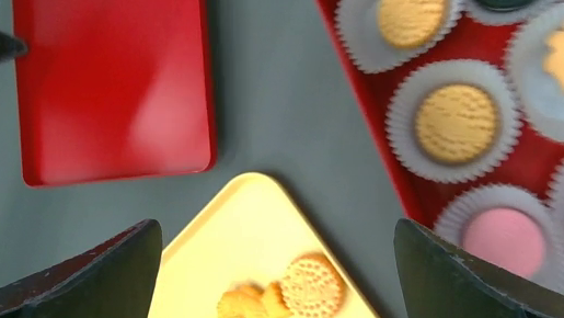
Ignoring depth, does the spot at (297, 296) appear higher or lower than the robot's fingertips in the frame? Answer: lower
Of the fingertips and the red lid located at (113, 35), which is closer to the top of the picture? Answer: the red lid located at (113, 35)
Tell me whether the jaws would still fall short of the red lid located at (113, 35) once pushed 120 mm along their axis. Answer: yes
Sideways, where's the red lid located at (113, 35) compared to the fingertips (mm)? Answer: left 149
